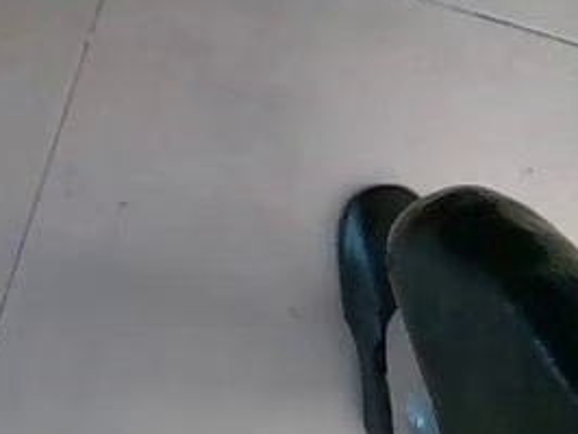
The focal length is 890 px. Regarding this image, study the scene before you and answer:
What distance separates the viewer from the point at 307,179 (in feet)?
2.08

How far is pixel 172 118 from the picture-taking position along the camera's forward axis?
621 millimetres

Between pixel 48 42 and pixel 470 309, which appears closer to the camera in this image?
pixel 470 309

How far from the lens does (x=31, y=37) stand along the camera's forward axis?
2.004ft

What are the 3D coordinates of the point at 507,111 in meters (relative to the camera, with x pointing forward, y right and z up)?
(0.643, 0.148, 0.074)

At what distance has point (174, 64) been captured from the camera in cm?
61.9

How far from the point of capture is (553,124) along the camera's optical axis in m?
0.65

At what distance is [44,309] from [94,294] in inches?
1.48

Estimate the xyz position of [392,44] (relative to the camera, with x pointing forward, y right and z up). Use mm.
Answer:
(633, 70, 121)

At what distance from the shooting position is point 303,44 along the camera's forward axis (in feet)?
2.06

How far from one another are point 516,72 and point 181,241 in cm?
26.1

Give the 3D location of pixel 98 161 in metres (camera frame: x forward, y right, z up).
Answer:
(0.620, -0.137, 0.040)

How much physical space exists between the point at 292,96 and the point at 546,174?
0.604ft

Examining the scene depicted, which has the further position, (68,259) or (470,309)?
(68,259)

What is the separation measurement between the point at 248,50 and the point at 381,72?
0.09 metres

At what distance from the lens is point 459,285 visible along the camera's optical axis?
92mm

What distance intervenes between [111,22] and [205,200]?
14.4cm

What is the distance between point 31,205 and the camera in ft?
2.02

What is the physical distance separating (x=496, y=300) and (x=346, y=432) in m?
0.57

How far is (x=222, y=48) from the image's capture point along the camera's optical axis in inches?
24.47
